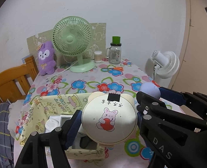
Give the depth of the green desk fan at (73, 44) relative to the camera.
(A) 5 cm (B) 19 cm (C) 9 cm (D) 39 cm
D
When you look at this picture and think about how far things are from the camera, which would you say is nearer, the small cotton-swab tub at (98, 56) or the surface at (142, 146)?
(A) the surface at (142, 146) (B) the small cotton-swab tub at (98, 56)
A
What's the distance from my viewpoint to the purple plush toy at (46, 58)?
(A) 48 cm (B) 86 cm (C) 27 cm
A
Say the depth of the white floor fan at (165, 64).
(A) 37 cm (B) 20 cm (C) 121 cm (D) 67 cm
D
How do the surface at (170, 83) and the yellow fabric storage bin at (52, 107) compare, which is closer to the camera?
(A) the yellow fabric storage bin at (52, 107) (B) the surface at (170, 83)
A
